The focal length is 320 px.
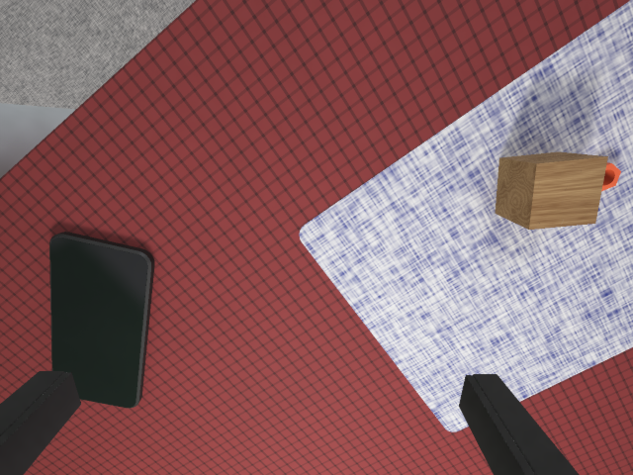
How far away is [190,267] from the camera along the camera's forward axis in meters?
0.242

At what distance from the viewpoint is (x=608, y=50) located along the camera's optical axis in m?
0.194

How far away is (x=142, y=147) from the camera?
214 millimetres

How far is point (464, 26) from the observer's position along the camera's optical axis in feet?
0.626

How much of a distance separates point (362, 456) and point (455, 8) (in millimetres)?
365

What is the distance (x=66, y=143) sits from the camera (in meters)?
0.213

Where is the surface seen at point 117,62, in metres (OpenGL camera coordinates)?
(-0.465, 0.408, -0.746)

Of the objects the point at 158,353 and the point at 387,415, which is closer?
the point at 158,353

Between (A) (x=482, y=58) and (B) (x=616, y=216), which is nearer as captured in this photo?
(A) (x=482, y=58)

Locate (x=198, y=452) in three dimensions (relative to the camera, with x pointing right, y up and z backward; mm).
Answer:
(-112, -205, -304)

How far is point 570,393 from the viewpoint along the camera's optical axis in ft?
0.915

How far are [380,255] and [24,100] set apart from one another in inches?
38.87

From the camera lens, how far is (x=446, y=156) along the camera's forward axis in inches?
8.45

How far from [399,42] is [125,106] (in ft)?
0.581

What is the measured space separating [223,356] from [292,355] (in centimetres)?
5.8

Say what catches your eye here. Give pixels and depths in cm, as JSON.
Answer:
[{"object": "phone", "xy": [100, 316], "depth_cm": 24.7}, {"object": "block", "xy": [550, 189], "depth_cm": 18.3}]

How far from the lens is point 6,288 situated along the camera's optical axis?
0.249 metres

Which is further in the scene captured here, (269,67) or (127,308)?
(127,308)
